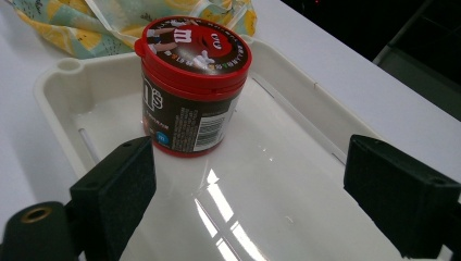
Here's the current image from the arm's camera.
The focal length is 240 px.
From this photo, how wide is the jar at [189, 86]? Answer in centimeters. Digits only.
5.6
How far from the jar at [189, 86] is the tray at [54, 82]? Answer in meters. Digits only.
0.091
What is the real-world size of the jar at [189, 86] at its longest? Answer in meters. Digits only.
0.090
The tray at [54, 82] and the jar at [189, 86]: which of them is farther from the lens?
tray
